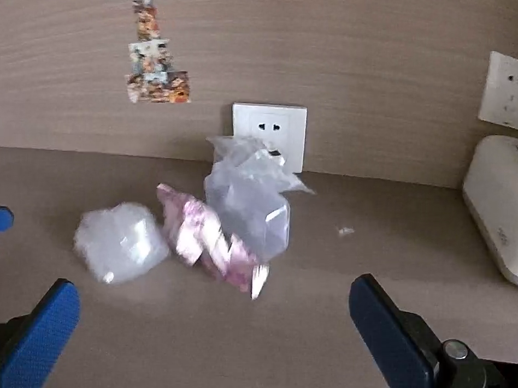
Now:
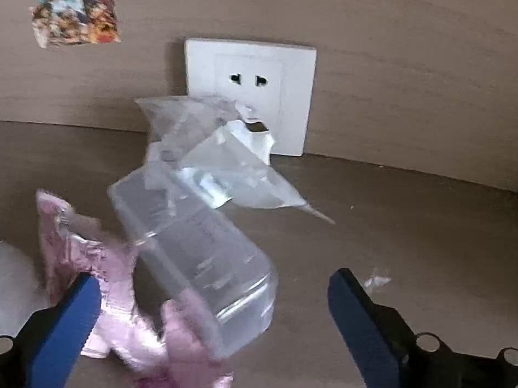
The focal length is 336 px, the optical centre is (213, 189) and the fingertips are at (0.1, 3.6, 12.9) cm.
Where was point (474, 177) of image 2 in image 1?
[418, 179]
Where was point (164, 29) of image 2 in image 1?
[219, 96]
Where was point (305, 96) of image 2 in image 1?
[301, 135]
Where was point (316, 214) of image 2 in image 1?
[316, 195]
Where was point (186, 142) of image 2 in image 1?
[237, 160]
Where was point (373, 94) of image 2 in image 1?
[345, 130]
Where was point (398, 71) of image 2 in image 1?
[360, 115]
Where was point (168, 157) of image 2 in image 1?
[226, 168]
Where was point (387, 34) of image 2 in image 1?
[353, 94]
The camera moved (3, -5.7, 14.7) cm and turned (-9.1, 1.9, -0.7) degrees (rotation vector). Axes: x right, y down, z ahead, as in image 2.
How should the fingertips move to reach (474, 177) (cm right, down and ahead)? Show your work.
In image 1: (418, 179)
Lens distortion: too large to triangulate
Depth by eye ≈ 20.7 cm
Right of the camera ≈ 20.8 cm
Down from the camera ≈ -1.0 cm
Offset = (right, down, depth) - fingertips = (20.8, -1.0, 20.7) - (0.1, 3.6, 12.9) = (20.7, -4.6, 7.8) cm
If I closed now, would that point be between the fingertips? no
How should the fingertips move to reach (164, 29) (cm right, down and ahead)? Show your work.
In image 1: (219, 96)
Lens distortion: too large to triangulate
Depth by eye ≈ 20.5 cm
Right of the camera ≈ -3.3 cm
Down from the camera ≈ -10.8 cm
Offset = (right, down, depth) - fingertips = (-3.3, -10.8, 20.5) - (0.1, 3.6, 12.9) = (-3.4, -14.4, 7.6) cm
If I closed now, would that point be between the fingertips? no
